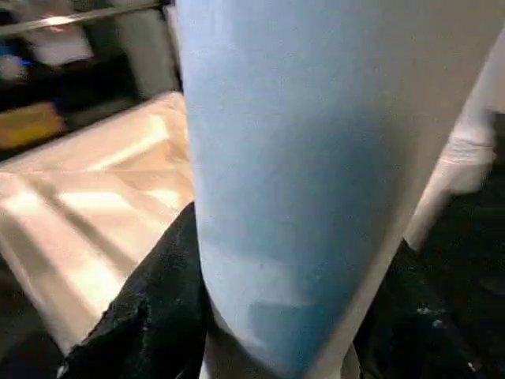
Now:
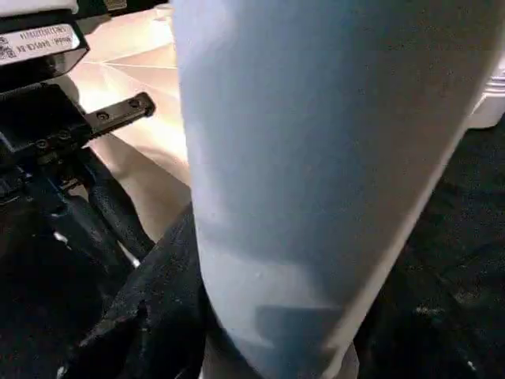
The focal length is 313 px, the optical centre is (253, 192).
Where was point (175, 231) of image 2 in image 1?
on the gripper
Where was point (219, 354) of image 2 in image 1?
on the gripper
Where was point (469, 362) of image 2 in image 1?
on the gripper
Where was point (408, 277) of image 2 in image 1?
on the gripper
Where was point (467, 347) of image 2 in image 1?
on the gripper
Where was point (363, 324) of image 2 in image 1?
on the gripper
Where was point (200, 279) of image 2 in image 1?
on the gripper
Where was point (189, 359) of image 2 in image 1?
on the gripper
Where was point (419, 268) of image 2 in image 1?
on the gripper
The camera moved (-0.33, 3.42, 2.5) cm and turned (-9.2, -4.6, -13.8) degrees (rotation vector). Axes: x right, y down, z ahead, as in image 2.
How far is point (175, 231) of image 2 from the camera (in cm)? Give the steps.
In image 1: it moves with the camera, so can't triangulate
Depth ~ 8.0 cm
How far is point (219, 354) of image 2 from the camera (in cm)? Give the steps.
In image 1: it moves with the camera, so can't triangulate
Depth ~ 7.6 cm
